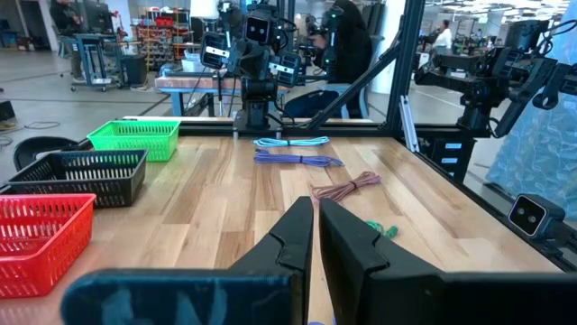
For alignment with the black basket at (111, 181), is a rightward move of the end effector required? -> no
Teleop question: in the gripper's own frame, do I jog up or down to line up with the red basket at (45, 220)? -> down
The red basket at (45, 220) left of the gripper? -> yes
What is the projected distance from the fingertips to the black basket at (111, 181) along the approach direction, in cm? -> 27.5 cm
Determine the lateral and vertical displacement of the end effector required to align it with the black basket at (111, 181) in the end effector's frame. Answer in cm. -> left: 26.1 cm, down: 10.3 cm
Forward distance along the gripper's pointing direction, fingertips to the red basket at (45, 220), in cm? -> 20.4 cm
